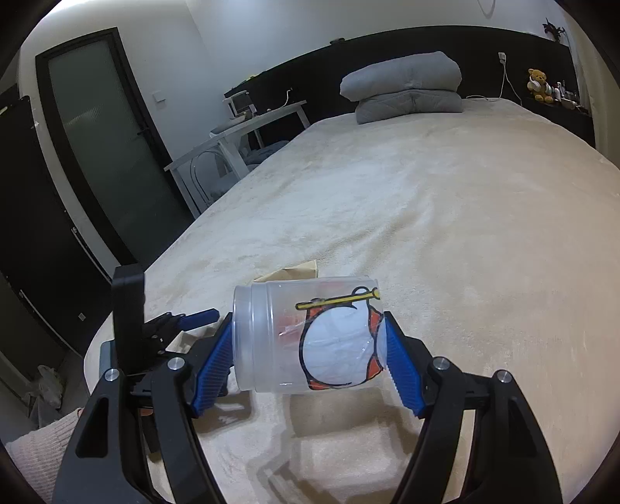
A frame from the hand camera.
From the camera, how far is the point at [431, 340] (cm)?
19 cm
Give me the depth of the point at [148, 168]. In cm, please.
123 cm
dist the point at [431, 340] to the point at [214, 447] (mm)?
241 mm
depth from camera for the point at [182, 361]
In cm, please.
7 cm
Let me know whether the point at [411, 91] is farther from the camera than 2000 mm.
no
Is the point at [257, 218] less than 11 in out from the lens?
no
